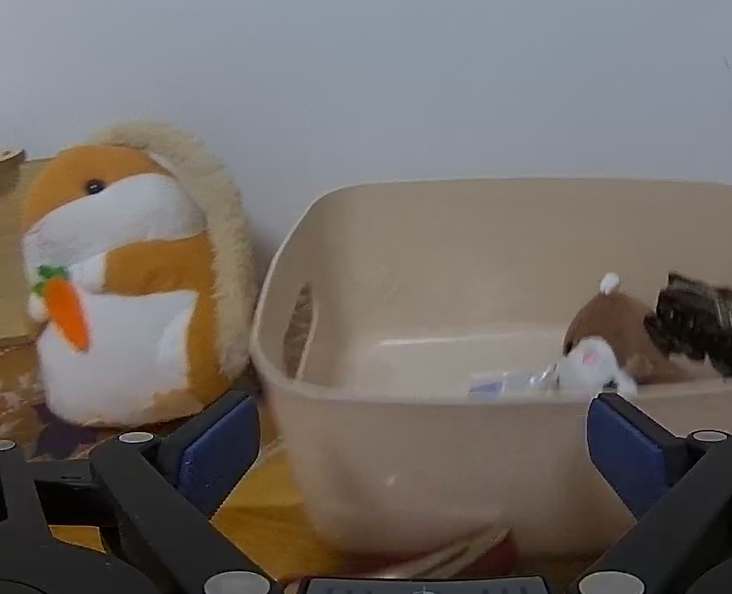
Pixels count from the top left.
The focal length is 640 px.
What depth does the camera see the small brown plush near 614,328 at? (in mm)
326 mm
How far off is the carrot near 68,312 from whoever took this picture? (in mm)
318 mm
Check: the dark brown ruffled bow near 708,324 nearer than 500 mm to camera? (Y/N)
Y
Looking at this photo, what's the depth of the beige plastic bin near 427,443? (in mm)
227 mm
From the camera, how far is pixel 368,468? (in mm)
242 mm
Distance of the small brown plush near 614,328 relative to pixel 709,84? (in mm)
264 mm
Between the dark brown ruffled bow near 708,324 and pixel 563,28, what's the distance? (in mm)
249 mm
